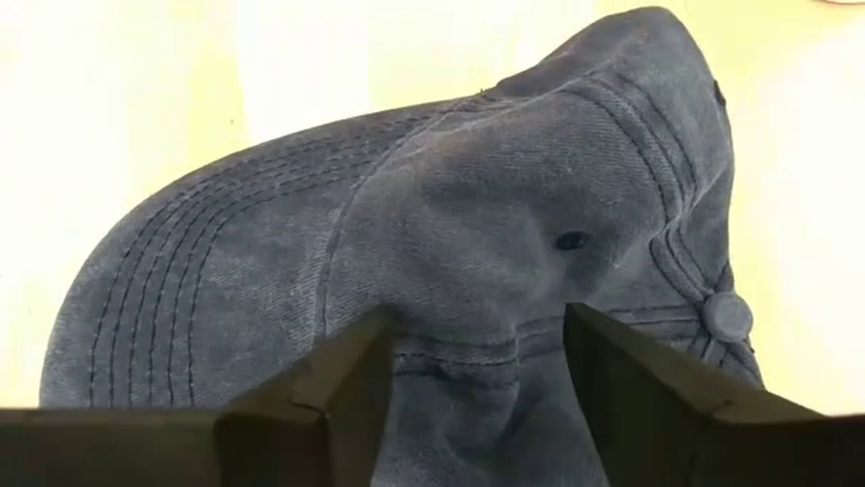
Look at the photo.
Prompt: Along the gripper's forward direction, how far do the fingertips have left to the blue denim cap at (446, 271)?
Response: 5 millimetres

